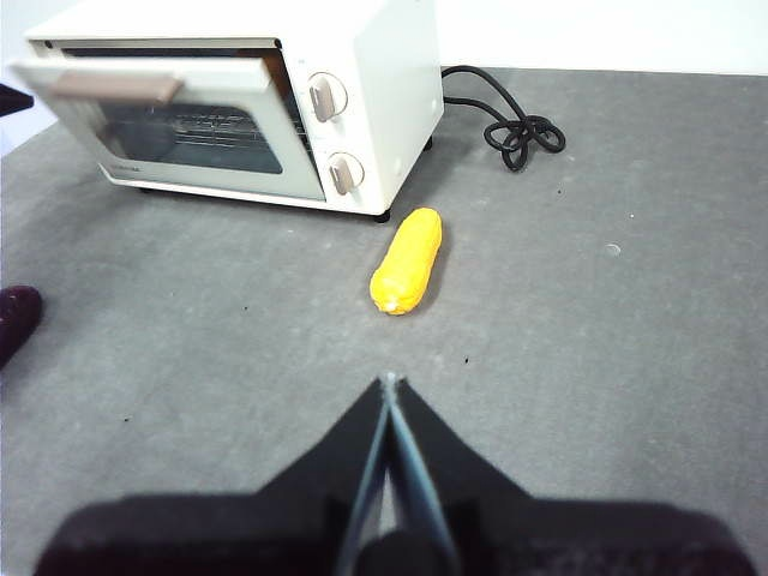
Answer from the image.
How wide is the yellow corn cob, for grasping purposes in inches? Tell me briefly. Approximately 1.7in.
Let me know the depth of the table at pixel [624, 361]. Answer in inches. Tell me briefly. Maybe 16.0in.
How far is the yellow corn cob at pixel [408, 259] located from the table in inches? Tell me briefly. That's roughly 7.4in.
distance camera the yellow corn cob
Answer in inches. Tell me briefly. Close to 18.3in.
